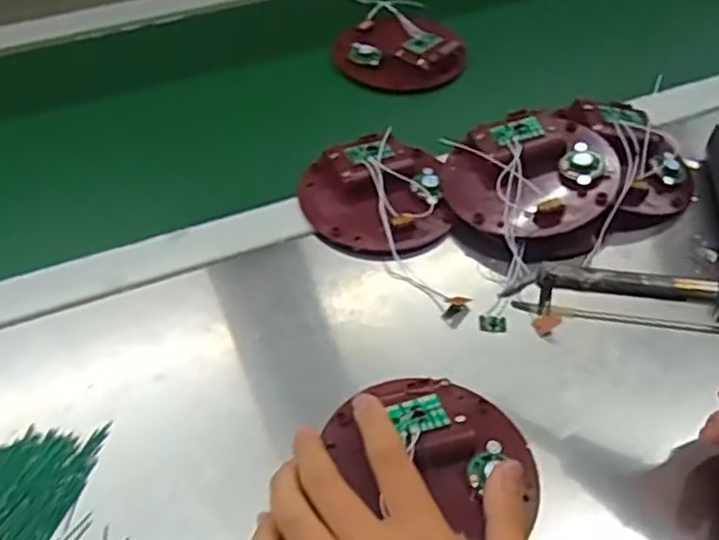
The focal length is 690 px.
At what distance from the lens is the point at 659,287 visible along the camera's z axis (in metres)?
0.353

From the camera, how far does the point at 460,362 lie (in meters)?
0.464

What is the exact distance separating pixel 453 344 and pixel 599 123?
22.0 centimetres

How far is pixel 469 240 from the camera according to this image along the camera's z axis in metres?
0.519

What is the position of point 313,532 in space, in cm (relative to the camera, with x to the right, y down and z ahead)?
(-2.2, 12.7, 32.6)

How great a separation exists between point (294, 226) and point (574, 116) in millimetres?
238

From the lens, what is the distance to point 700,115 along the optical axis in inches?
24.94

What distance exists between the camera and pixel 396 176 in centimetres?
52.9

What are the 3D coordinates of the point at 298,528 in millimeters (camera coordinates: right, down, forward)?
(-30, 127, 329)

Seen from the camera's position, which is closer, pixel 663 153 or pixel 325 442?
pixel 325 442

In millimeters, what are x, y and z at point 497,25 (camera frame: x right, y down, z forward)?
(152, -272, 810)

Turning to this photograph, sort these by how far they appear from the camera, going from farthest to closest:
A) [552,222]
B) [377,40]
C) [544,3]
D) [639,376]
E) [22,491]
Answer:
[544,3] > [377,40] > [552,222] > [639,376] > [22,491]

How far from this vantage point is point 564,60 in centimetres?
85.6

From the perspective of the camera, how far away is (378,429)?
36.0 centimetres

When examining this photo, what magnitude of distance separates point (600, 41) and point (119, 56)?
53.5cm

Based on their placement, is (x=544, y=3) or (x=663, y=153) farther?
(x=544, y=3)

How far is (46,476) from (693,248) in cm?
46.1

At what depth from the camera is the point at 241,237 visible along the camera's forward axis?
506 mm

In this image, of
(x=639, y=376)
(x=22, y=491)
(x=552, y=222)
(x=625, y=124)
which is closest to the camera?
(x=22, y=491)

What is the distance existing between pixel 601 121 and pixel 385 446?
0.335 metres

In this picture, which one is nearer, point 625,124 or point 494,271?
point 494,271

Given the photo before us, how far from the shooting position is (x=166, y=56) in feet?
2.341

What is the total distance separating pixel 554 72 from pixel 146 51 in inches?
18.86
